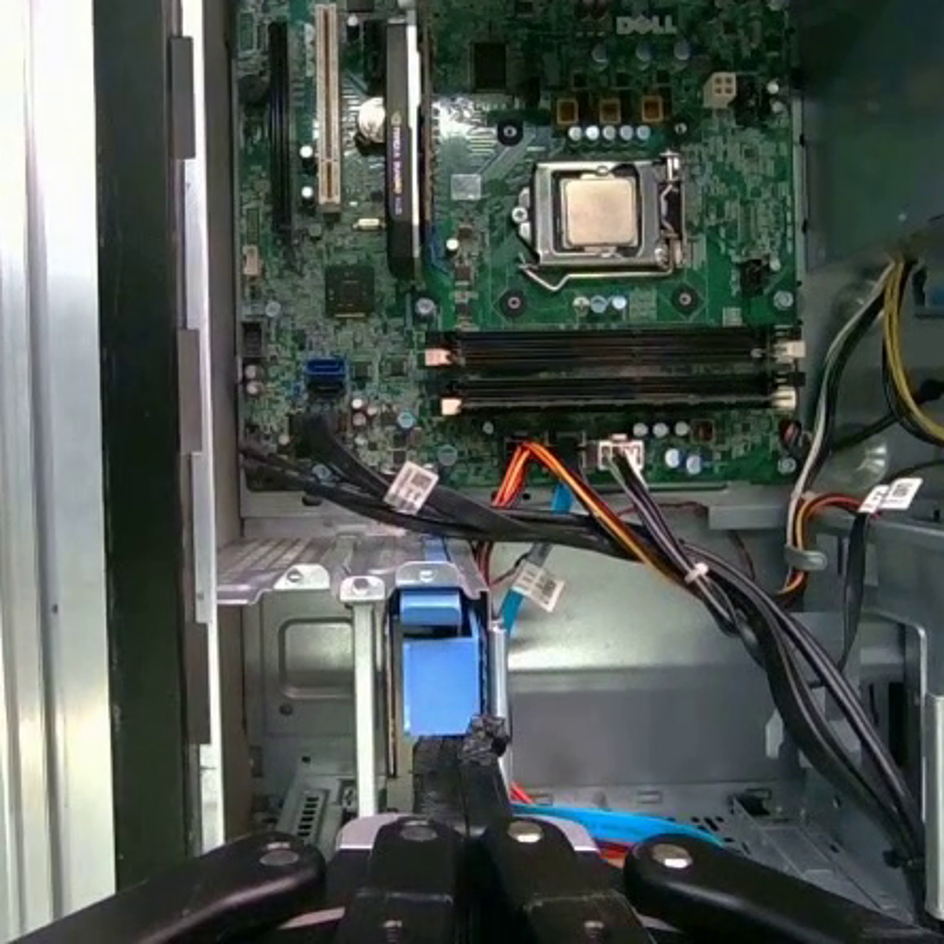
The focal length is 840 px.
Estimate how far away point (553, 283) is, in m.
0.366
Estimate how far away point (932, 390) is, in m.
0.374
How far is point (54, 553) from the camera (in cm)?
38.7
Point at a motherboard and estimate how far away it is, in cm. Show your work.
Location: (519, 147)
Endpoints: (239, 212), (793, 202)
Apparent span = √((793 − 239)² + (212 − 202)²) = 554 px
Actual span ≈ 24.3 cm
Distance from the camera = focal length × actual span / apparent span = 840 × 24.3 / 554 = 36.8 cm
